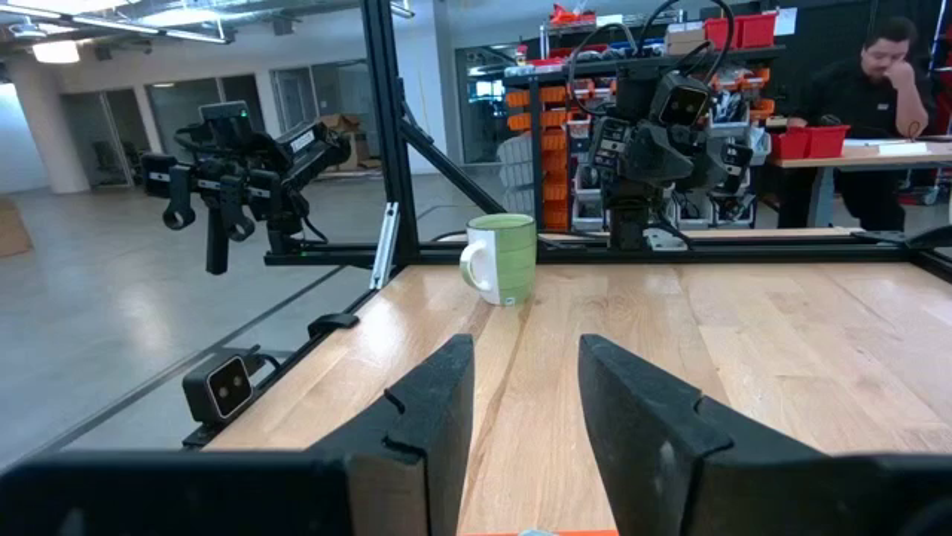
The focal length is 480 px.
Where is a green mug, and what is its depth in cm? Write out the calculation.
Location: (497, 261)
Opposite edges: (495, 304), (500, 215)
Size in pixels = √((500 - 495)² + (304 - 215)²) = 89 px
Real size ≈ 11.4 cm
Depth = focal length · real size / size in pixels = 480 · 11.4 / 89 = 61.5 cm
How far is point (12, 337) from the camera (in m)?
2.81
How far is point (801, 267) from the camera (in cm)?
65.8
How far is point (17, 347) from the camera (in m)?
2.67
